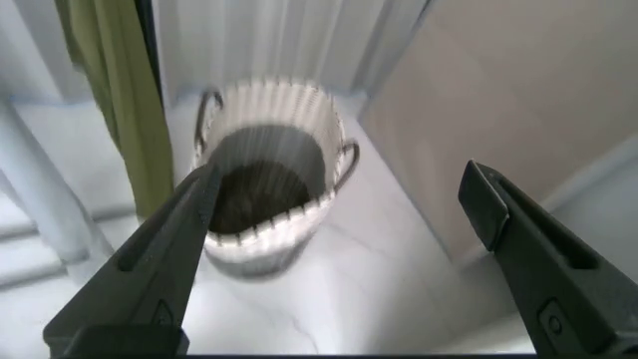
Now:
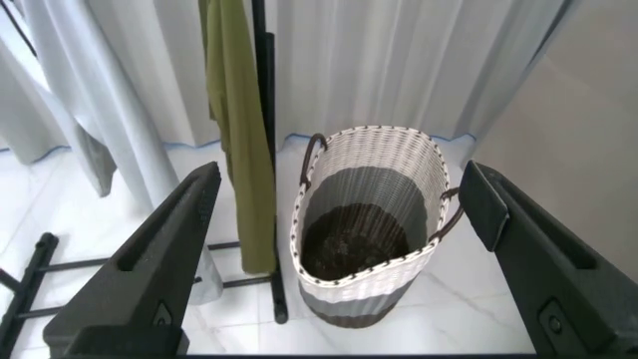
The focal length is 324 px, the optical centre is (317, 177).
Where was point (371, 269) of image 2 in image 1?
[273, 228]
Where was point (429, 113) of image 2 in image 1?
[327, 68]
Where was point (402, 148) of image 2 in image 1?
[300, 106]
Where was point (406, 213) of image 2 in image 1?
[307, 169]
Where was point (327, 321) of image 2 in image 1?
[234, 279]
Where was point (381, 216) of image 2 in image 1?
[284, 173]
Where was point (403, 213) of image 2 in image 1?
[304, 169]
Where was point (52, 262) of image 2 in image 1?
out of view
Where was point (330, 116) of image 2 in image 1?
[227, 66]
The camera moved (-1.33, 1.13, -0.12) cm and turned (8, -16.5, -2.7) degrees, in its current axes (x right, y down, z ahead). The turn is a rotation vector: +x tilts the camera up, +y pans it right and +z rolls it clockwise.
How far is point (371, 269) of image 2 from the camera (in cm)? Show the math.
Match in image 1: (273, 228)
Lens distortion: small
Corrected for the turn = (273, 228) rotated by (-8, 16.5, 2.7) degrees = (364, 276)
Parallax in x = 364 - 371 = -7 px, too small to triangulate
Depth by eye: about 58.8 cm
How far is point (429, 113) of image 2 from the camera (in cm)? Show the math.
Match in image 1: (327, 68)
Lens distortion: small
Corrected for the turn = (327, 68) rotated by (-8, 16.5, 2.7) degrees = (426, 115)
Parallax in x = 426 - 429 = -3 px, too small to triangulate
Depth by eye: about 146.7 cm
